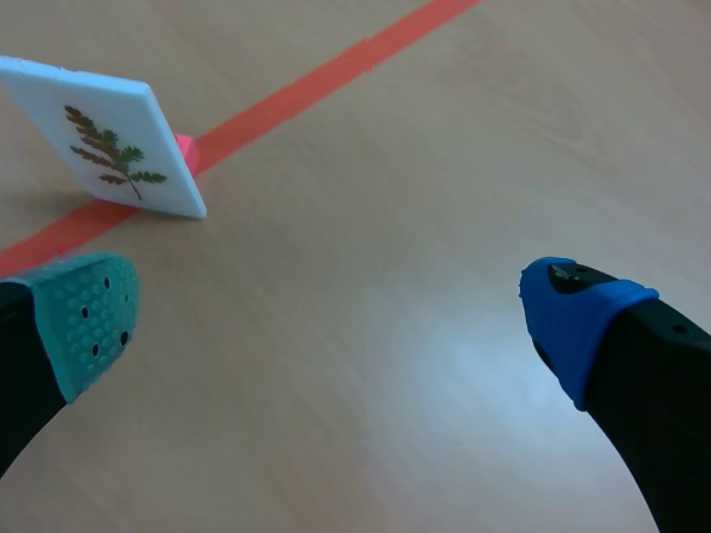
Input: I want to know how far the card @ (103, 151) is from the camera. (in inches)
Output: Approximately 7.6 in.
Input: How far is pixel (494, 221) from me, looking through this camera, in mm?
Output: Depth: 261 mm.
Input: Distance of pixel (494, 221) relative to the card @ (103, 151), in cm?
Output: It comes to 19.4 cm.
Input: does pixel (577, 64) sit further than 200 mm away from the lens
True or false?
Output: true
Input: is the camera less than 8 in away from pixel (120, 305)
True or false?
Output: true
